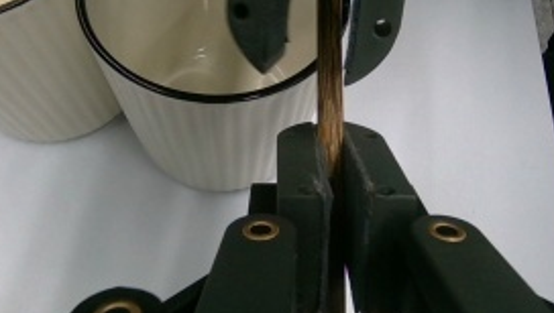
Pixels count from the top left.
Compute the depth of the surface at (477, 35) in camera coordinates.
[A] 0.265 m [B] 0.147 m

[A] 0.265 m

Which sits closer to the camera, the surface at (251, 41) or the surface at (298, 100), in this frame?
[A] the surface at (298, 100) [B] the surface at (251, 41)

[B] the surface at (251, 41)

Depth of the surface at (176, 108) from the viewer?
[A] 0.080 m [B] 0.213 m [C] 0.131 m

[C] 0.131 m

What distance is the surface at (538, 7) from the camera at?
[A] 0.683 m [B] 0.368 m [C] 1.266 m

[C] 1.266 m

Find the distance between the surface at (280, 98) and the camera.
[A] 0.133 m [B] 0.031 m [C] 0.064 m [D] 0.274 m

[A] 0.133 m

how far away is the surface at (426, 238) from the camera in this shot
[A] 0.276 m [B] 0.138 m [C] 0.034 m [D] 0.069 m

[D] 0.069 m

